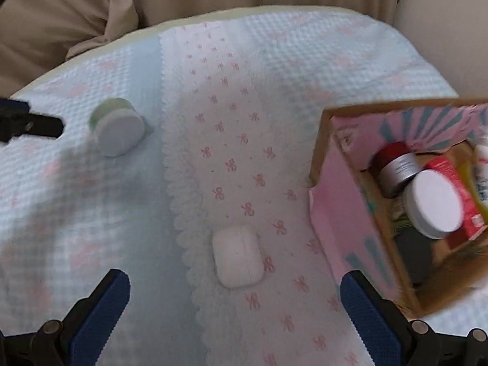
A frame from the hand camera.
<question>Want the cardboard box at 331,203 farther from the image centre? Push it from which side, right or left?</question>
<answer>left</answer>
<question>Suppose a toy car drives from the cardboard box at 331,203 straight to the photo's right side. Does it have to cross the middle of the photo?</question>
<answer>no</answer>
